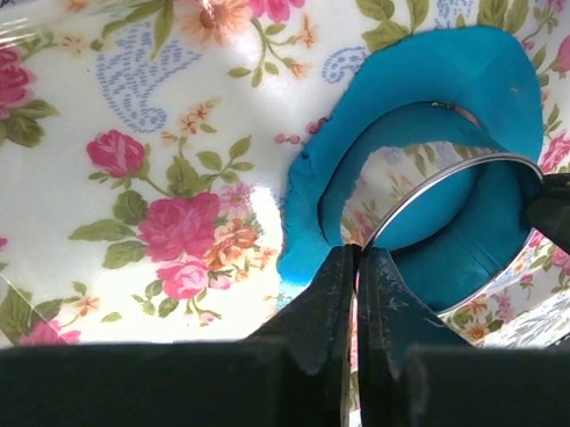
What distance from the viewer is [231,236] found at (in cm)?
16.3

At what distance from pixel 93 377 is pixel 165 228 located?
4.72 inches

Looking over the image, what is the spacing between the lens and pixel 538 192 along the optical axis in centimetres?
15.1

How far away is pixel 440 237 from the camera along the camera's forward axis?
0.582ft

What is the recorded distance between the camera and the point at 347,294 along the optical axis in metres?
0.10

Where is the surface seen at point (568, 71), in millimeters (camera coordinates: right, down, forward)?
(107, -54, 172)

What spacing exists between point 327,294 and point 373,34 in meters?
0.08

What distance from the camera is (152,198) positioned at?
0.14 meters

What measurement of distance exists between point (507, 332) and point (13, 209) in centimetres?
28.0

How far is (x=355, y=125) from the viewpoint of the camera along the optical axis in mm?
151

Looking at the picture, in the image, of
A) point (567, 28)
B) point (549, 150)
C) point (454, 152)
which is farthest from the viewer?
point (549, 150)

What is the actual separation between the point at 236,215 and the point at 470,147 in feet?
0.24

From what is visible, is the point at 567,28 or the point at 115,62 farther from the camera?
the point at 567,28

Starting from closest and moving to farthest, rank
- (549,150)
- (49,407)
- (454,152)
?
(49,407) → (454,152) → (549,150)

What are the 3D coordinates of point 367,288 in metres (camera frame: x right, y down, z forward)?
(0.018, 0.016, 0.105)

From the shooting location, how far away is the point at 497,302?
26.2cm

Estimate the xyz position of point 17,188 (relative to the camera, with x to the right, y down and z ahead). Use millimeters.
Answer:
(-62, -6, 130)

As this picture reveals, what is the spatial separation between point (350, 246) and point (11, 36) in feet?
0.29

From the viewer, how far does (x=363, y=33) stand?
0.437 feet

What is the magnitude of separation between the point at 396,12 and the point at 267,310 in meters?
0.12

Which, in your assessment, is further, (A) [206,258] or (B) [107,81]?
(A) [206,258]

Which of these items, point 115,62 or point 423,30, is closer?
point 115,62

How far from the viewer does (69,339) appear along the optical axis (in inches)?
6.55
